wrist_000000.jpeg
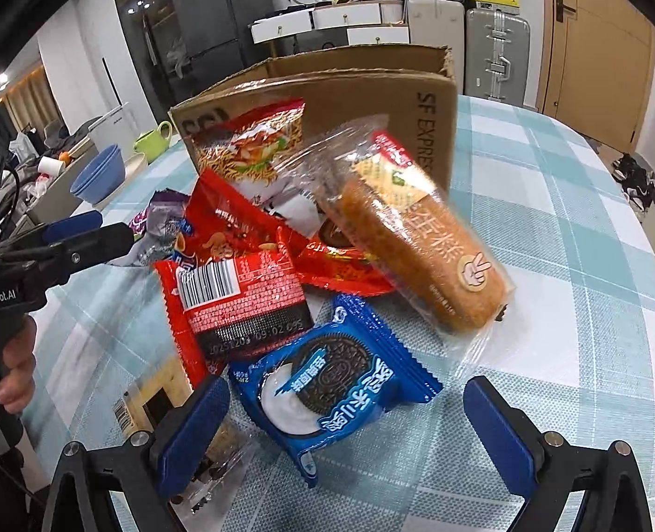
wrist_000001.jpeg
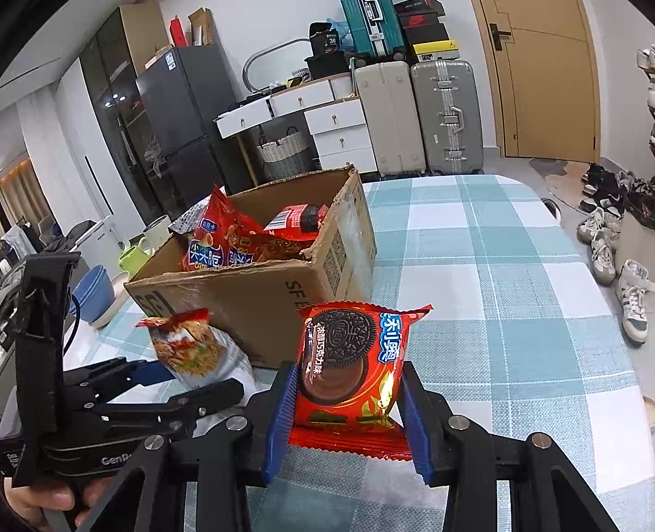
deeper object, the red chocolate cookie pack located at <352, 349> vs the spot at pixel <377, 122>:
spot at pixel <377, 122>
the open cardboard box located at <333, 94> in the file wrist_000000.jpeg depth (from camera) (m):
0.145
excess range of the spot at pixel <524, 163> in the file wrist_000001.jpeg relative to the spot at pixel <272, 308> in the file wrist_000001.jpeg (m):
1.530
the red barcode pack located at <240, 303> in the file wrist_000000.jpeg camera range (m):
0.129
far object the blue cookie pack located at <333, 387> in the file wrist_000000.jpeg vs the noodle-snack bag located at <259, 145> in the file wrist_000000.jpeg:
noodle-snack bag
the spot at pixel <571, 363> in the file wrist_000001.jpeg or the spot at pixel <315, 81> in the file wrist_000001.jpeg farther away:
spot at pixel <315, 81> in the file wrist_000001.jpeg
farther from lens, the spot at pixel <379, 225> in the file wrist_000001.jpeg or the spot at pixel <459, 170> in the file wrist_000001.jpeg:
spot at pixel <459, 170> in the file wrist_000001.jpeg
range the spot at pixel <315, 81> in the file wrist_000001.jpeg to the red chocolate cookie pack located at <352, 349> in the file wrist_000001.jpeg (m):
1.896
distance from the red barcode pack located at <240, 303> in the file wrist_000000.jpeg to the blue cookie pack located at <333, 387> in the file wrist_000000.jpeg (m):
0.057
